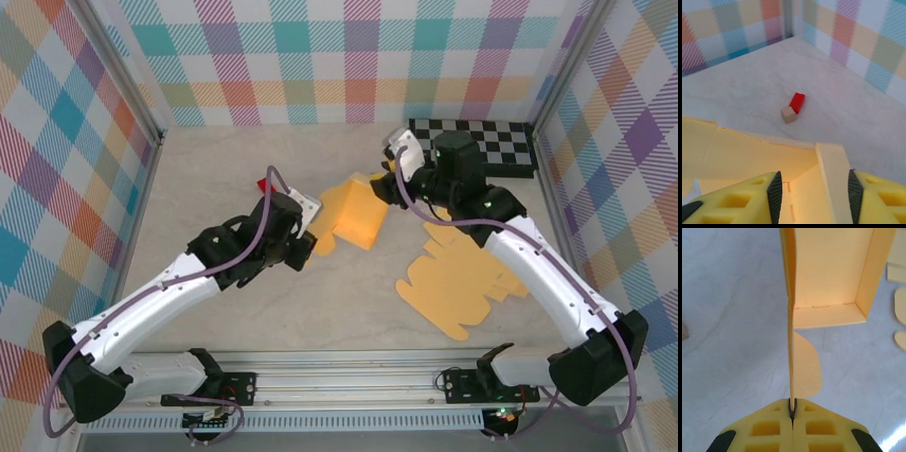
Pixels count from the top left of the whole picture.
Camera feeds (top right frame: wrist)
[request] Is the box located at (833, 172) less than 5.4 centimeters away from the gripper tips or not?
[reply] Nope
